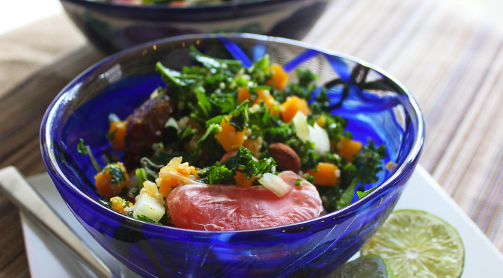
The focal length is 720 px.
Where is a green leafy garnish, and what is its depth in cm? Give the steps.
Position in the image: (237, 166)
Edge pixels: (200, 175), (274, 161)
Size in pixels = sqrt((274 - 200)^2 + (175 - 161)^2) = 75 px
True size: about 3.2 cm
Depth = focal length * true size / size in pixels = 720 * 3.2 / 75 = 30.7 cm
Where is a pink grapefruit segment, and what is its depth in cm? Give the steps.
Position in the image: (242, 205)
Edge pixels: (169, 208), (320, 201)
Size in pixels = sqrt((320 - 169)^2 + (208 - 201)^2) = 151 px
True size: about 6.0 cm
Depth = focal length * true size / size in pixels = 720 * 6.0 / 151 = 28.6 cm
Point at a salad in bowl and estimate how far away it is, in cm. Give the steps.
Position in the image: (233, 149)
Edge pixels: (83, 152), (384, 145)
Size in pixels = sqrt((384 - 83)^2 + (152 - 145)^2) = 301 px
True size: about 14.1 cm
Depth = focal length * true size / size in pixels = 720 * 14.1 / 301 = 33.7 cm
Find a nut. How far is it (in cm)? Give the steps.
Position in the image: (284, 157)
Edge pixels: (270, 144), (299, 170)
Size in pixels = sqrt((299 - 270)^2 + (170 - 144)^2) = 39 px
True size: about 1.8 cm
Depth = focal length * true size / size in pixels = 720 * 1.8 / 39 = 33.2 cm
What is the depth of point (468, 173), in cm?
40.9
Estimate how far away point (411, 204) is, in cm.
35.4
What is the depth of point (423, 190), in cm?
36.2
